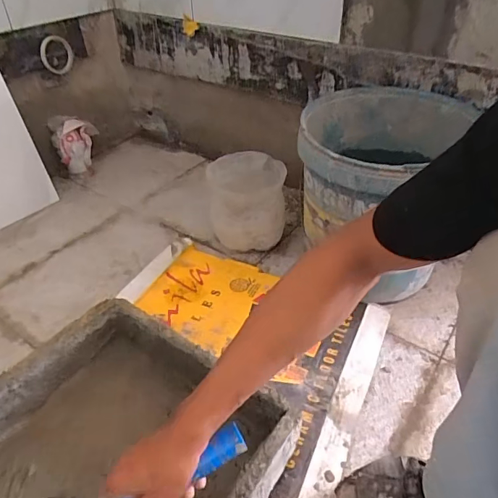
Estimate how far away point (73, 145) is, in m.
1.21
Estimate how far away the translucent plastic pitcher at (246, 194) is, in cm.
95.5
